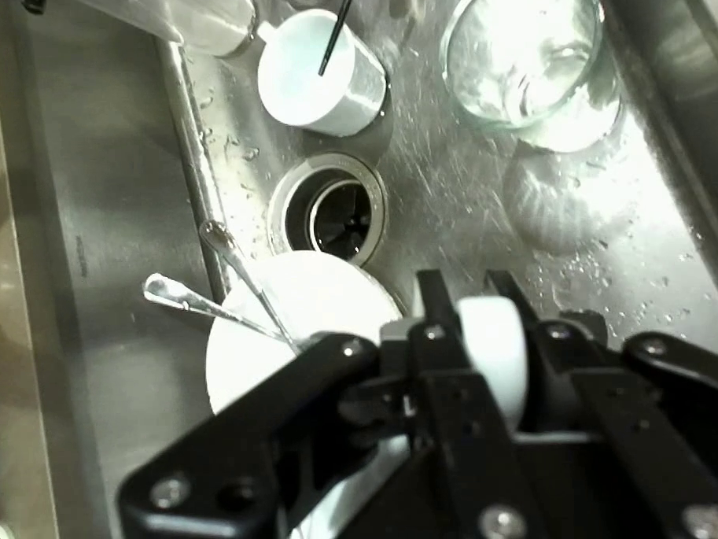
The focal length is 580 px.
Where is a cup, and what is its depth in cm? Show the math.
Position in the image: (330, 103)
Endpoints: (258, 72), (384, 72)
Apparent size = 384 − 258 = 126 px
True size ≈ 10.0 cm
Distance from the camera = focal length × true size / apparent size = 580 × 10.0 / 126 = 46.0 cm
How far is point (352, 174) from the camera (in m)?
0.483
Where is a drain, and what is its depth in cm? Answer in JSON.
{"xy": [326, 209], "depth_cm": 49.1}
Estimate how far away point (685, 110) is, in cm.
31.2
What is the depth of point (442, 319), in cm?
13.5
